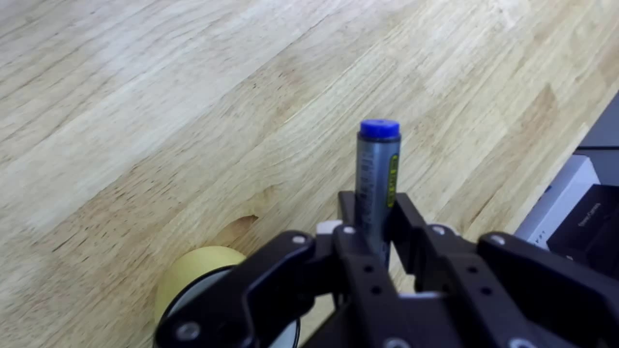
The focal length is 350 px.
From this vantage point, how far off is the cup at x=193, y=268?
about 247 mm
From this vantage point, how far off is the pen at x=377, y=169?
about 151 mm
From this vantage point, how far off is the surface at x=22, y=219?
about 249 mm
